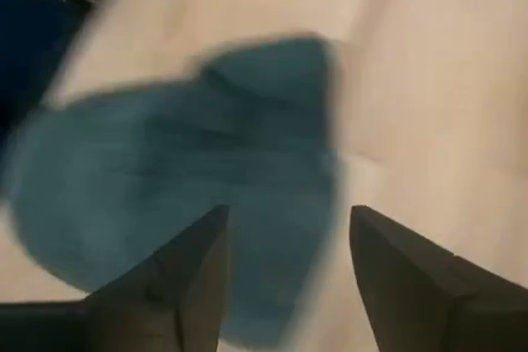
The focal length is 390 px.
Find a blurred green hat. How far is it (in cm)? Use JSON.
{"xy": [175, 189], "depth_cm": 25.8}
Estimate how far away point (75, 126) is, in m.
0.278
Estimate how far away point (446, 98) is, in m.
0.258
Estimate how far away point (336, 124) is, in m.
0.262
